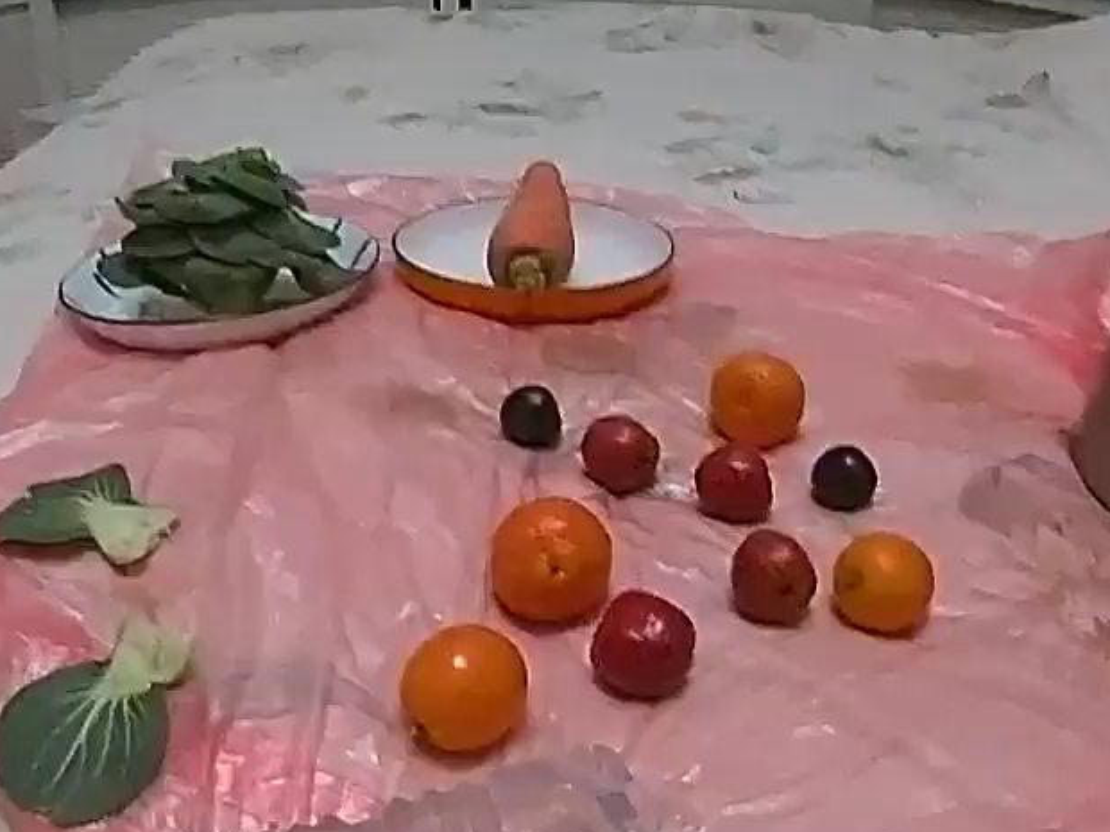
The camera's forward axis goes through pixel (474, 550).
Find the carrot in the camera frame (x right, y down, z forward) and report its coordinates in mm.
Answer:
(28, -187, 598)
The camera defines the axes x right, y down, z forward. What's the position of the red apple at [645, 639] relative to it in mm?
Answer:
(52, 26, 356)
